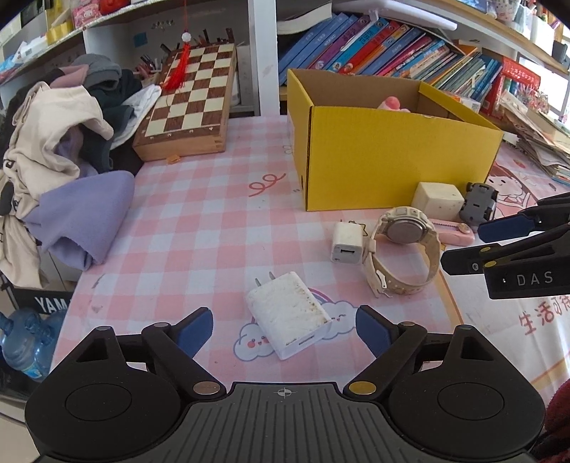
Which one is more in the foreground, the big white charger at x=289, y=315 or the cream watch at x=404, y=249?
(1) the cream watch
(2) the big white charger
2
The desk at x=200, y=214 is how far from the camera?
(1) 18.4 cm
(2) 28.8 cm
2
The small white plug at x=347, y=242 is it farther from camera than point x=305, y=193?
(1) Yes
(2) No
2
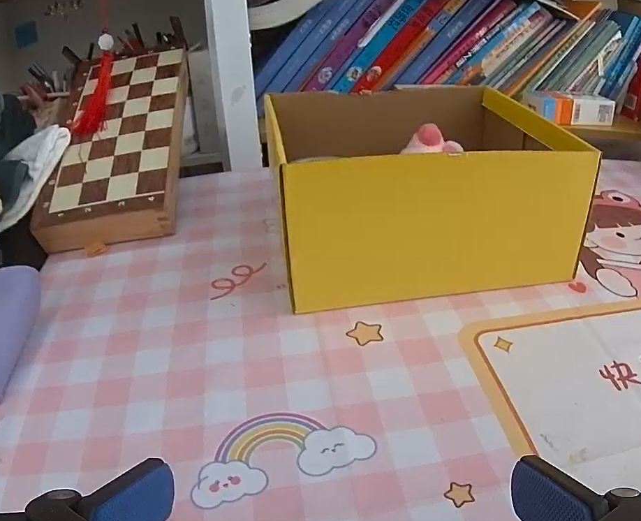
Which one is more in the foreground, the yellow box at x=434, y=217 or the pink toy at x=431, y=139?
(1) the pink toy
(2) the yellow box
2
The tabletop at x=176, y=357 is how far from the camera?
(1) 71.7 cm
(2) 35.1 cm
2
Point x=552, y=417 is it farther from camera than point x=526, y=57?
(1) No
(2) Yes
1
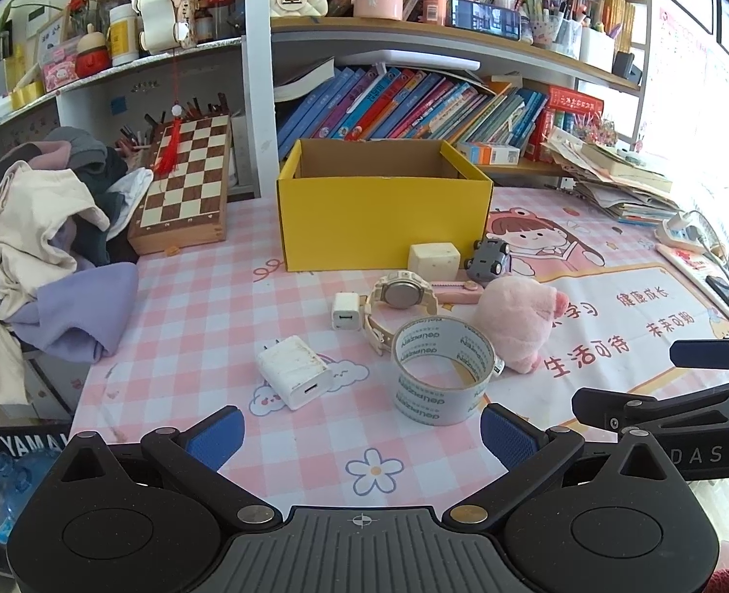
Which one is more in the foreground, the small white plug at x=345, y=312 or the open yellow box at x=384, y=222?
(1) the open yellow box
(2) the small white plug
2
The pink plush pig at x=516, y=317 is how far from the camera?
(1) 28.0 cm
(2) 48.3 cm
1
The large white charger at x=294, y=371 is it farther from camera than the cream cube at x=433, y=258?
(1) No
(2) Yes
1
